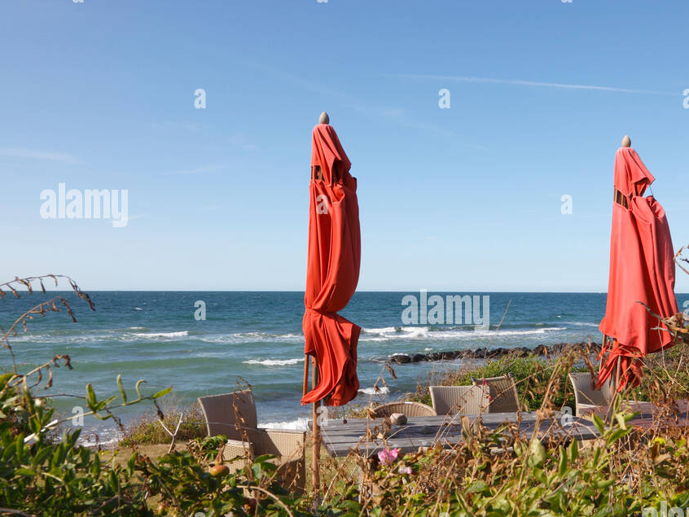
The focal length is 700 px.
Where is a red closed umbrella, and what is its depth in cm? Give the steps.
Location: (332, 270)
Opposite edges: (326, 114), (332, 404)
Apparent size = sqrt((332 - 326)^2 + (404 - 114)^2) = 290 px
True size: about 188.0 cm
Depth = focal length * true size / apparent size = 700 * 188.0 / 290 = 453.8 cm
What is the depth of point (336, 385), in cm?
455.8
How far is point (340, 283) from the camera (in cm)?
451.6
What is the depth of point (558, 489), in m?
1.923
